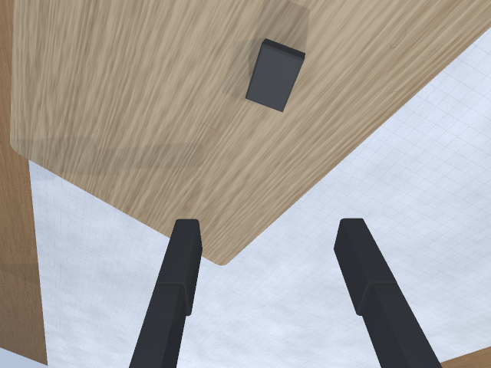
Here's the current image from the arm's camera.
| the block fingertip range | 9 cm |
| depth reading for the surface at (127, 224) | 31 cm |
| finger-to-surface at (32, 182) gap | 29 cm |
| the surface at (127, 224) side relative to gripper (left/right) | left |
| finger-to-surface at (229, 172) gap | 11 cm |
